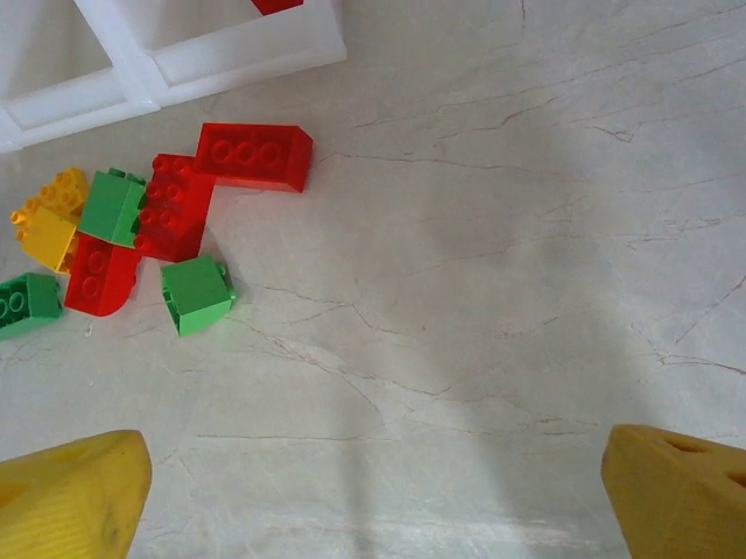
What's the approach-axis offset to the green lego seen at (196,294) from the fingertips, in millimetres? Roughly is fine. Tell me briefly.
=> 152 millimeters more.
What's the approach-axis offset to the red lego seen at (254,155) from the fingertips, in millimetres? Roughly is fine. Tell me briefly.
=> 187 millimeters more.
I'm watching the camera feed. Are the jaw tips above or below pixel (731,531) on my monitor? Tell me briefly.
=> The jaw tips appear above pixel (731,531) in the image.
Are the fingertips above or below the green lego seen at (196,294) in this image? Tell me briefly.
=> In the image, the fingertips are below the green lego seen at (196,294).
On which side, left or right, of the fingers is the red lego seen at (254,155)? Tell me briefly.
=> Left!
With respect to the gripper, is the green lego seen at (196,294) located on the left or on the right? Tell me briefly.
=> From what I can see, left.
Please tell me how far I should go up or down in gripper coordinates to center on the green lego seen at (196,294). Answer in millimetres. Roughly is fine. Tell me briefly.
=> Go 44 millimeters down.
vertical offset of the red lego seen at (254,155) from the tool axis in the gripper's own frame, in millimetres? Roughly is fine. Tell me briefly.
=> You'd move 24 millimeters up.
